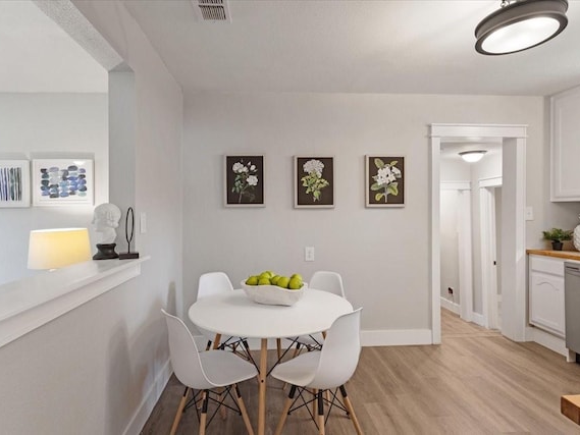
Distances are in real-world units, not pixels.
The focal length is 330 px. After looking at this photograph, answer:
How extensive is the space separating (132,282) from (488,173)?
4613 mm

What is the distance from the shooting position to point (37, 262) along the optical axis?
7.73 feet

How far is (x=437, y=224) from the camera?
338cm

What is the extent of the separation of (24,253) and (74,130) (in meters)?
1.19

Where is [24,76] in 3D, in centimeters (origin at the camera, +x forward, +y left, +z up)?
(266, 215, 114)

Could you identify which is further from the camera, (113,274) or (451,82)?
(451,82)

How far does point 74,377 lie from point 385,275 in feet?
8.96

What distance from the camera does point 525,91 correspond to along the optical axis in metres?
3.33

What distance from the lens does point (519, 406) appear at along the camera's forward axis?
2311mm

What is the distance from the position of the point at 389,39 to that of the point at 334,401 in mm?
2530

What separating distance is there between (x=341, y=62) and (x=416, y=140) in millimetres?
1225

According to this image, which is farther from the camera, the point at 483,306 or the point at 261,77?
the point at 483,306

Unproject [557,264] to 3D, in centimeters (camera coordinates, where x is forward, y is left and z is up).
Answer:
(312, -244, -43)

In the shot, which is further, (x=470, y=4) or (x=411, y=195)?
(x=411, y=195)

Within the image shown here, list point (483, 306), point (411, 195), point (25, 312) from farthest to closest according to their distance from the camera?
point (483, 306)
point (411, 195)
point (25, 312)

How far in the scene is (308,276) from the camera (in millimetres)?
3304

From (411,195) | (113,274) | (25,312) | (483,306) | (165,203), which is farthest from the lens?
(483,306)

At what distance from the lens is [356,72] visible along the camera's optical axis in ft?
9.29

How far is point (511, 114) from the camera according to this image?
3.48 m

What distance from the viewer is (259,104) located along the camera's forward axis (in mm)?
3252

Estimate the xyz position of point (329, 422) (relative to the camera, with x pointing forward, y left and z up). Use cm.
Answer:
(212, -25, -130)

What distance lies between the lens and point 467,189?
199 inches

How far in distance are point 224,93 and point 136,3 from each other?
1400mm
